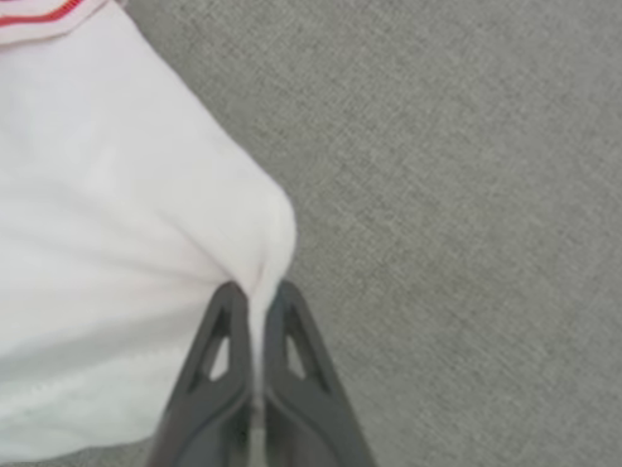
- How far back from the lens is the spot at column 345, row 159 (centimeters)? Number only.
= 20.2
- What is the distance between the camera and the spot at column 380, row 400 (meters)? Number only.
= 0.190
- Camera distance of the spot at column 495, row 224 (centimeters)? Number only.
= 21.5
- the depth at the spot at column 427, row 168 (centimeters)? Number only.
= 21.1
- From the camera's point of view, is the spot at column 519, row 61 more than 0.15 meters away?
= Yep
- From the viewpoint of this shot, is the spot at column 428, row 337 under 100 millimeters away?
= Nope
